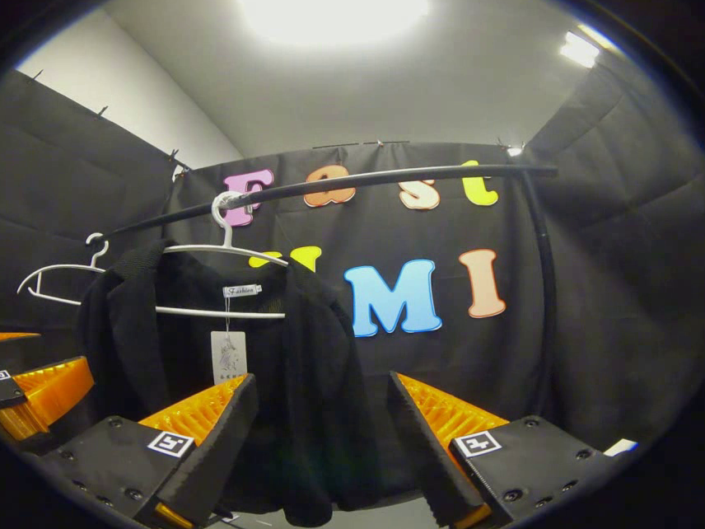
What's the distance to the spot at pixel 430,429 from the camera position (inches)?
about 3.3 in
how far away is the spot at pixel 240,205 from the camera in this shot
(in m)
about 0.340 m
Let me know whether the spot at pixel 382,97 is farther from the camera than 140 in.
no
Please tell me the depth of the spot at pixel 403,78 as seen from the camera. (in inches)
about 69.5 in
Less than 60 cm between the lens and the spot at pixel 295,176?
no
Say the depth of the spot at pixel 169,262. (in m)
about 0.281 m
